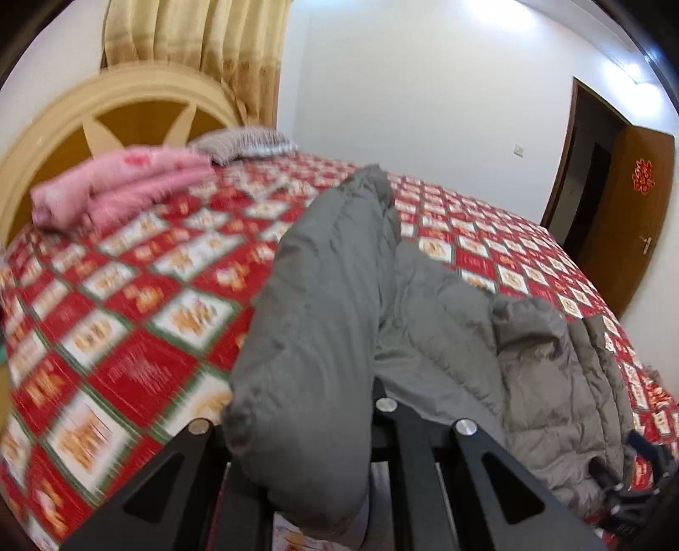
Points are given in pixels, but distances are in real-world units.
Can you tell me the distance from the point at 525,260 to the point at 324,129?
2.09 meters

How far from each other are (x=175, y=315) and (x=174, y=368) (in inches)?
3.01

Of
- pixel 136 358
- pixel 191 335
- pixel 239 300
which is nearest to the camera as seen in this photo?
pixel 136 358

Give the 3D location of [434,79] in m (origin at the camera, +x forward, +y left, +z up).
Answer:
(1.491, -0.844, 1.728)

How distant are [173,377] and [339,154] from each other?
91.89 inches

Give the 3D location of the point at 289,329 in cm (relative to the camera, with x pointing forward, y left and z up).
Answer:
(7.9, 1.3, -1.3)

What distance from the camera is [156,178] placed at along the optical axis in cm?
52.7

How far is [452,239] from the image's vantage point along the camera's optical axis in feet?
1.86

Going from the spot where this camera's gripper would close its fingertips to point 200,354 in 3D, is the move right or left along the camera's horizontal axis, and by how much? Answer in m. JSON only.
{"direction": "left", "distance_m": 0.130}

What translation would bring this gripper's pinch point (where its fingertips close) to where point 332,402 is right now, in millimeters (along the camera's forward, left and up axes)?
(-65, 0, 4)

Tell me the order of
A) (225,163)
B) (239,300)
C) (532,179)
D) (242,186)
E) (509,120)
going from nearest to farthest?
(239,300) → (242,186) → (225,163) → (509,120) → (532,179)

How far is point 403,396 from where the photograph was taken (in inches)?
5.60

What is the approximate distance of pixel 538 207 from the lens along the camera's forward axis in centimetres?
170.3

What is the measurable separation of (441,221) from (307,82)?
2.11 metres

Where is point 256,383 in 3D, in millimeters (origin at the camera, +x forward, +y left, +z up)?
(63, 20, -25)

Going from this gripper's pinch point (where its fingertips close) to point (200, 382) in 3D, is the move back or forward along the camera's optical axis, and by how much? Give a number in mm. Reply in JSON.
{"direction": "forward", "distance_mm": 72}

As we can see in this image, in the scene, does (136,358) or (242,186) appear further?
(242,186)

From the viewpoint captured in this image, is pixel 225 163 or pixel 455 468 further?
pixel 225 163

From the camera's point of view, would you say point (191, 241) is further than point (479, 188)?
No

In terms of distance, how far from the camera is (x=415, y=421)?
7.0 cm

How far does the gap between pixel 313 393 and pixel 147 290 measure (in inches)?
12.85

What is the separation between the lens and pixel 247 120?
1362 mm

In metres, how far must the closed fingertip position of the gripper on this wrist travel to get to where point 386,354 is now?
0.04

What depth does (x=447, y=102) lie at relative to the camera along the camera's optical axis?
61.89 inches

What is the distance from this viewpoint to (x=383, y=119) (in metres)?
1.84

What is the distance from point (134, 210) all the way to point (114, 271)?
0.834 ft

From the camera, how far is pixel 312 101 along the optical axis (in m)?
1.91
